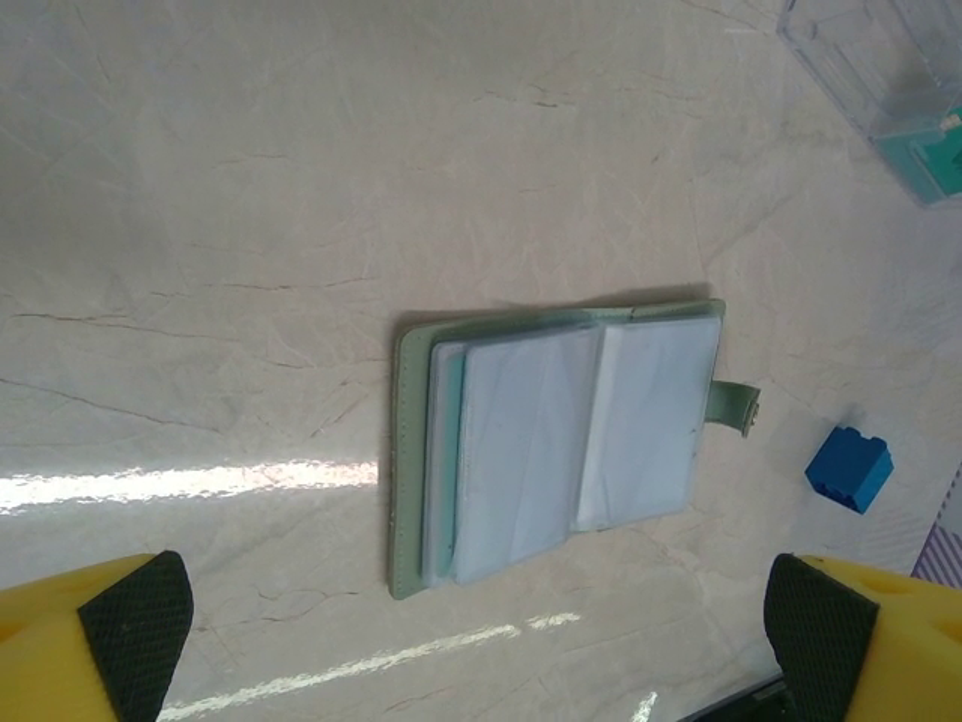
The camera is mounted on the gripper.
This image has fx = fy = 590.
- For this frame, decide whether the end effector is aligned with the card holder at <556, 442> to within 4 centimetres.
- No.
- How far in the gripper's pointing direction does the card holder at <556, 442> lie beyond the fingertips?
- 12 centimetres.
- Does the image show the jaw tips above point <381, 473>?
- No.
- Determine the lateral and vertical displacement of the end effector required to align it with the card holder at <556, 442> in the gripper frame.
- Right: 3 centimetres / down: 6 centimetres.
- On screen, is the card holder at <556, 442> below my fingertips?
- No.
